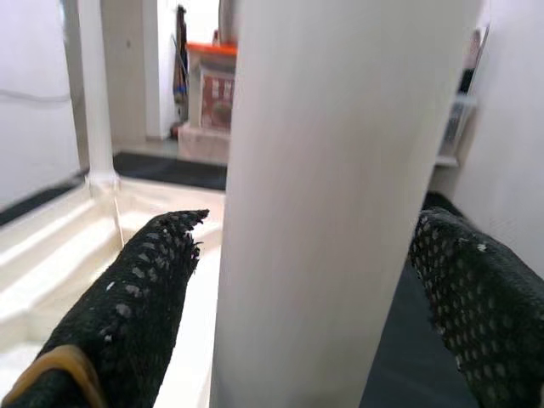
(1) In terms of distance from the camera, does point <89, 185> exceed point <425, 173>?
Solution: Yep
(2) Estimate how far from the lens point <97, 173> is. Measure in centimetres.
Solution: 55.2
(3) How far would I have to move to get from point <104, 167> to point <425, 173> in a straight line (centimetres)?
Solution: 57.6
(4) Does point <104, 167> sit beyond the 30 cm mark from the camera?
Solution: Yep
